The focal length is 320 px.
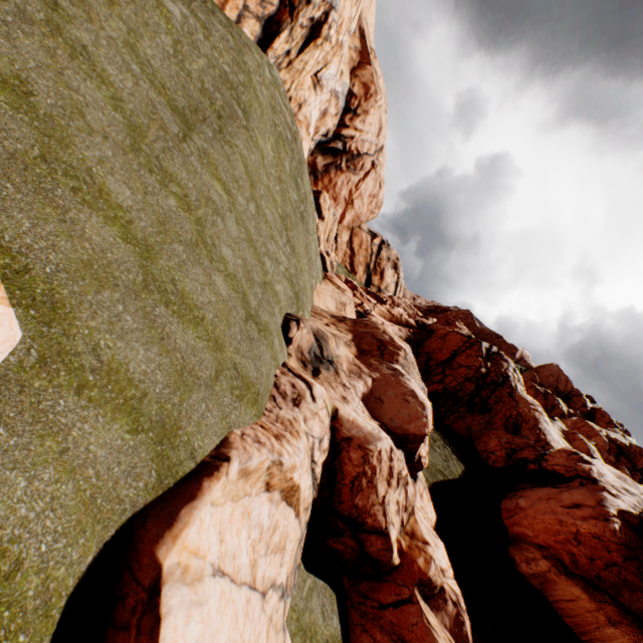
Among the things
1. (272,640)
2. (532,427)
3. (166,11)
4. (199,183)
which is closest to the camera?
(272,640)

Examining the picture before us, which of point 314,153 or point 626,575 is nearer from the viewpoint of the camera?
point 626,575

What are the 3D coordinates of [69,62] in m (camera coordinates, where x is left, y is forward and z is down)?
(6.42, 8.20, -6.59)

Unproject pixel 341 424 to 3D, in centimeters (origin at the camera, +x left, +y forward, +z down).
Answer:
(-84, 1378, 441)

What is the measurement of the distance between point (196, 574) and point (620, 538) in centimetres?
2538

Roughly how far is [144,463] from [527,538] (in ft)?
84.6

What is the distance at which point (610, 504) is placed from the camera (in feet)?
70.7

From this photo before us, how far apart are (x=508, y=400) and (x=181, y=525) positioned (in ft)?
127

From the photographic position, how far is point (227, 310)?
10.7 m

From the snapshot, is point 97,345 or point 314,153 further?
point 314,153

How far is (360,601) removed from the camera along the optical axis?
13.0 m

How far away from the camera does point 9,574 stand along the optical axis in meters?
4.00

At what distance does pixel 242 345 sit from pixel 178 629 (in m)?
7.10

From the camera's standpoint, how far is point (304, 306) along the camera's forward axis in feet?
65.3

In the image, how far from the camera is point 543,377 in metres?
64.6

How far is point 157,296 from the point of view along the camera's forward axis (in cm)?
799

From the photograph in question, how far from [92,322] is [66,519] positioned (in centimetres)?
333

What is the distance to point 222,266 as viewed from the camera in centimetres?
1134

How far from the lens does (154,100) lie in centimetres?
1098

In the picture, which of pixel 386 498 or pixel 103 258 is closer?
pixel 103 258

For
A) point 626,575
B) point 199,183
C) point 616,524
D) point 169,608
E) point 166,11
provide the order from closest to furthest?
point 169,608
point 199,183
point 166,11
point 626,575
point 616,524

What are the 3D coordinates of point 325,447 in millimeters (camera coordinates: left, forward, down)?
(-139, 12742, 4997)

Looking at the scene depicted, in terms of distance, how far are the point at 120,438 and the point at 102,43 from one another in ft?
37.6
